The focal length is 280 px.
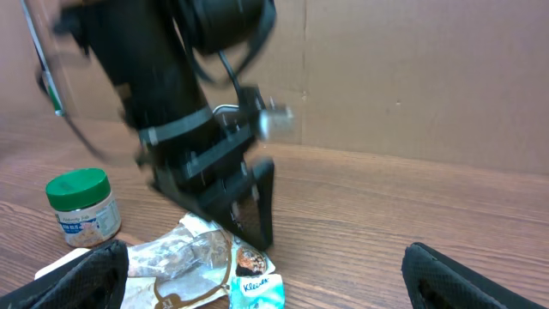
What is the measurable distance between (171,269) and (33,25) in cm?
100.6

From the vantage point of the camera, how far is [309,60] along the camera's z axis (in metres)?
0.579

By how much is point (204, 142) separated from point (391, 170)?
42.8 cm

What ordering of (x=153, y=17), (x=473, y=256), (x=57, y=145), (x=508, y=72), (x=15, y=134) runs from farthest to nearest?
(x=15, y=134) > (x=57, y=145) > (x=508, y=72) > (x=473, y=256) > (x=153, y=17)

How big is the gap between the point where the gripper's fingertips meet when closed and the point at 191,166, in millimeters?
137

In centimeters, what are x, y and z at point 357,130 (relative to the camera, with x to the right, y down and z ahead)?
(18.5, -4.9, 60.4)

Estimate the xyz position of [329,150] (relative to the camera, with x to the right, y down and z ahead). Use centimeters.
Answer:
(12.9, -0.6, 62.4)

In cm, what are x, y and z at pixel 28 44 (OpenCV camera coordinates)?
(-77.8, -34.9, 88.3)

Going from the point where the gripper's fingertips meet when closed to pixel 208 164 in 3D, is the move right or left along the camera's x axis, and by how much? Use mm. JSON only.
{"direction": "left", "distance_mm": 49}

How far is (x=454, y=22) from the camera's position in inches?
18.57

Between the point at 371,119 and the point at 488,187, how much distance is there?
0.238 m

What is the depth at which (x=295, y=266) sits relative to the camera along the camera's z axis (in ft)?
1.079

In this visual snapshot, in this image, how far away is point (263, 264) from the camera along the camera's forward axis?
321 millimetres

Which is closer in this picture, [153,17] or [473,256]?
[153,17]

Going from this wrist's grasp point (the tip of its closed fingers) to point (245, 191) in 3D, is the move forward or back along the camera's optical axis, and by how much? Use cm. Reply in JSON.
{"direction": "forward", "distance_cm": 14.3}

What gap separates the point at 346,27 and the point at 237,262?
46.1cm

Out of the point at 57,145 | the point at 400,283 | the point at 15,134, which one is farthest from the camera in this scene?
the point at 15,134

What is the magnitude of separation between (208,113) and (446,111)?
0.496 metres

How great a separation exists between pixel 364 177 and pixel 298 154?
0.505ft

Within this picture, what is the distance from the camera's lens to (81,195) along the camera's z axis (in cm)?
32.9

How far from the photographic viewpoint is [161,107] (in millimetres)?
201

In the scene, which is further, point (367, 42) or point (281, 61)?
point (281, 61)

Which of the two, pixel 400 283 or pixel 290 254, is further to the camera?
pixel 290 254

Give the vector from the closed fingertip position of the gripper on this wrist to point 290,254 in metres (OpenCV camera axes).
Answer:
(0.023, 0.091, 0.251)

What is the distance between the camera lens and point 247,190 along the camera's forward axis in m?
0.240

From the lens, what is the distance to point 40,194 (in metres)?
0.474

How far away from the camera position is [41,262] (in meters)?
0.337
